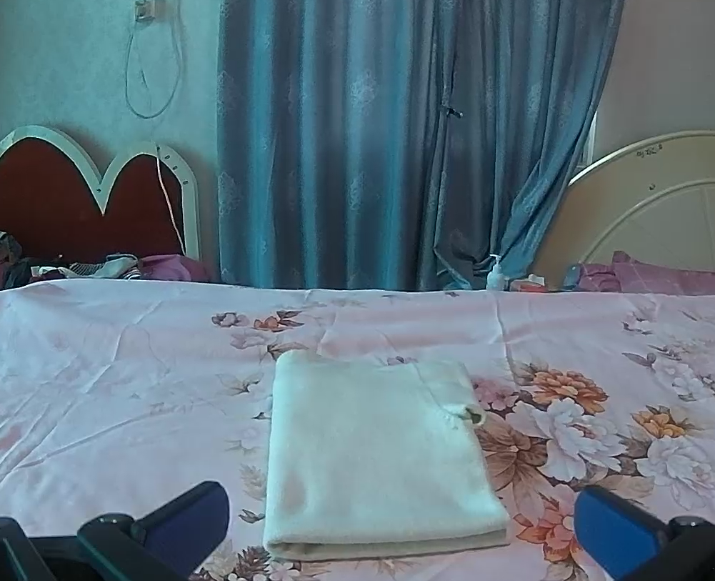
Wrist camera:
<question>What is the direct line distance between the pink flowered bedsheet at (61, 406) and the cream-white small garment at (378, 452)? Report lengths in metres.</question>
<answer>0.4</answer>
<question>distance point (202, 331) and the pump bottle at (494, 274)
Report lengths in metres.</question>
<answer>1.3</answer>
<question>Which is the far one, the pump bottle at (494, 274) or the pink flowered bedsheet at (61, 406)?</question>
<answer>pump bottle</answer>
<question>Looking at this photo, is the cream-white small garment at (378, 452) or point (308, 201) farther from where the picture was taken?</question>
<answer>point (308, 201)</answer>
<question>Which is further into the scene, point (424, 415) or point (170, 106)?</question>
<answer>point (170, 106)</answer>
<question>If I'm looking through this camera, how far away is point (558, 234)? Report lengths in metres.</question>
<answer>1.9</answer>
